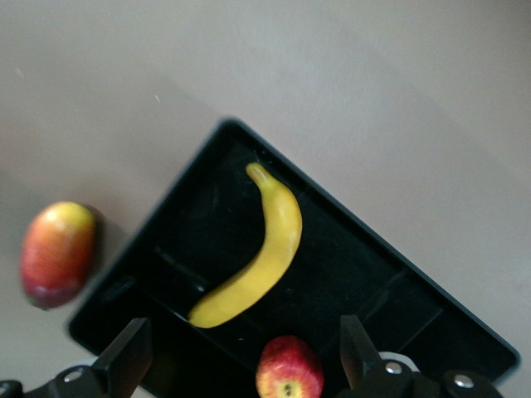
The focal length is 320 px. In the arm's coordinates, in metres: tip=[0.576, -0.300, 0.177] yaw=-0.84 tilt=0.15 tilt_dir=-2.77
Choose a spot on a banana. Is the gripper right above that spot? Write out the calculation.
Banana: pixel (279, 240)
Going straight down, the gripper lands at: (265, 229)
Offset right in the image ≈ 0.013 m
Offset up in the image ≈ -0.010 m
Image right, in the arm's axes = (cos(yaw), sin(yaw)) = (cos(-0.84), sin(-0.84)) = (0.667, -0.745)
Image up, in the arm's axes = (-sin(yaw), cos(yaw)) = (0.745, 0.667)
Move = offset right · image right + offset up · image up = 0.013 · (0.667, -0.745) + (-0.010) · (0.745, 0.667) = (0.001, -0.016) m
New position = tip + move = (0.576, -0.300) + (0.001, -0.016) = (0.577, -0.316) m
Length of the move = √(0.001² + (-0.016)²) = 0.016 m
Lined up (within 0.02 m)? 0.016 < 0.02, so yes
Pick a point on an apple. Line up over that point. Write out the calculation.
Apple: pixel (287, 371)
Going straight down, the gripper lands at: (265, 229)
Offset right in the image ≈ 0.020 m
Offset up in the image ≈ -0.138 m
Image right, in the arm's axes = (cos(yaw), sin(yaw)) = (cos(-0.84), sin(-0.84)) = (0.667, -0.745)
Image up, in the arm's axes = (-sin(yaw), cos(yaw)) = (0.745, 0.667)
Move = offset right · image right + offset up · image up = 0.020 · (0.667, -0.745) + (-0.138) · (0.745, 0.667) = (-0.089, -0.107) m
New position = tip + move = (0.576, -0.300) + (-0.089, -0.107) = (0.487, -0.407) m
Length of the move = √((-0.089)² + (-0.107)²) = 0.139 m
Lined up to begin with (within 0.02 m)? 0.139 ≥ 0.02, so no
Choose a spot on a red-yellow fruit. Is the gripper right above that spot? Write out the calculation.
Red-yellow fruit: pixel (56, 253)
Going straight down, the gripper lands at: (265, 229)
Offset right in the image ≈ -0.208 m
Offset up in the image ≈ -0.018 m
Image right, in the arm's axes = (cos(yaw), sin(yaw)) = (cos(-0.84), sin(-0.84)) = (0.667, -0.745)
Image up, in the arm's axes = (-sin(yaw), cos(yaw)) = (0.745, 0.667)
Move = offset right · image right + offset up · image up = -0.208 · (0.667, -0.745) + (-0.018) · (0.745, 0.667) = (-0.152, 0.143) m
New position = tip + move = (0.576, -0.300) + (-0.152, 0.143) = (0.424, -0.157) m
Length of the move = √((-0.152)² + 0.143²) = 0.209 m
Lined up (within 0.02 m)? 0.209 ≥ 0.02, so no
